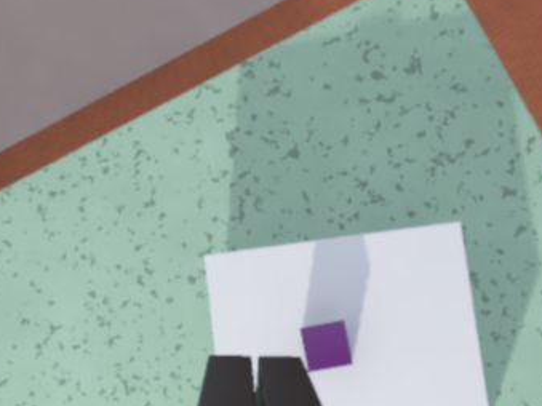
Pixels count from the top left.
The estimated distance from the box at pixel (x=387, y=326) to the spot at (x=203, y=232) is 16 cm.
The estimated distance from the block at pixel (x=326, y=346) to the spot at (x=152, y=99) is 88 cm.
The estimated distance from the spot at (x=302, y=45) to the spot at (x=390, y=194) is 12 cm.
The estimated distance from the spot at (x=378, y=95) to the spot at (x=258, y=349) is 20 cm.
